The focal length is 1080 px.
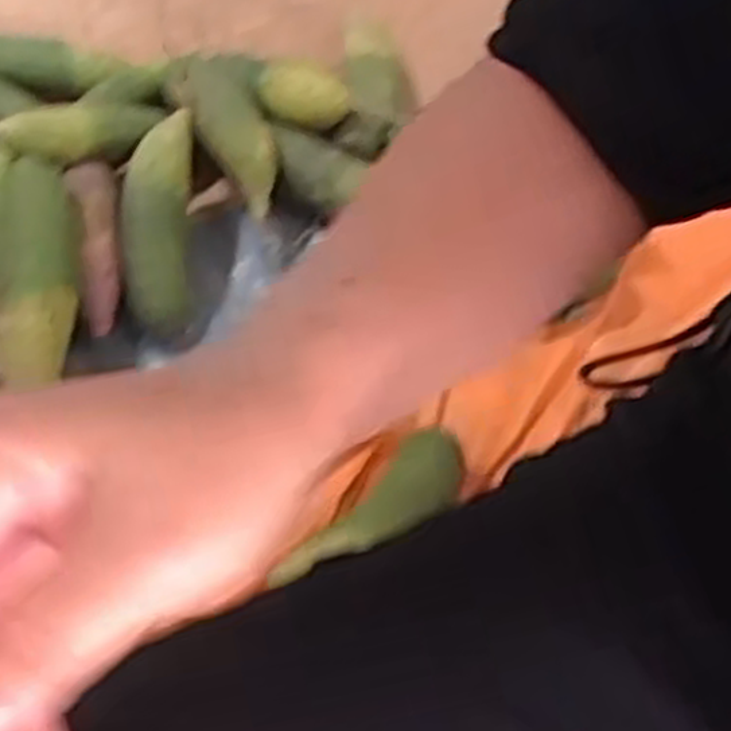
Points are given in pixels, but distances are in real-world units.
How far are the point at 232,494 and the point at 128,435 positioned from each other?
0.03m

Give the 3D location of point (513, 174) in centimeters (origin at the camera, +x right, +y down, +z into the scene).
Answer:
(4.6, -6.2, 35.5)

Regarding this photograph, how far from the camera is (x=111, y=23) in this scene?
110.3 centimetres

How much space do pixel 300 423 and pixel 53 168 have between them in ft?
2.27

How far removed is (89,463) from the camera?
229mm

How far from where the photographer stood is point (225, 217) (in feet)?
3.20

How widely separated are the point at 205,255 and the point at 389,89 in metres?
0.23

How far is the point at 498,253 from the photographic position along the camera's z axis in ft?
1.19

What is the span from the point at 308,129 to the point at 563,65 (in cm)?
62.1

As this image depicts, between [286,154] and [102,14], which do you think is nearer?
[286,154]

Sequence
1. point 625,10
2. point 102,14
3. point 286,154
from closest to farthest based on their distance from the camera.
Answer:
1. point 625,10
2. point 286,154
3. point 102,14

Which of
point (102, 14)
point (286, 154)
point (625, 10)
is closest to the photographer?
point (625, 10)

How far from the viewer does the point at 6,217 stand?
834 millimetres

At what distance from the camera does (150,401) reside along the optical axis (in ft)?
0.79

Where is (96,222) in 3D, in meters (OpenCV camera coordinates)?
(-0.227, -0.119, 0.883)

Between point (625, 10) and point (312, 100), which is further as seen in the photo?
point (312, 100)

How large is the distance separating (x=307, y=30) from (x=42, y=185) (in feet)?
1.26

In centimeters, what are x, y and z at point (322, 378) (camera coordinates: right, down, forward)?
(-1.1, 0.3, 27.1)

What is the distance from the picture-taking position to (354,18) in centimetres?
111.6

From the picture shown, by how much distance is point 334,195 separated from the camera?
3.036 ft
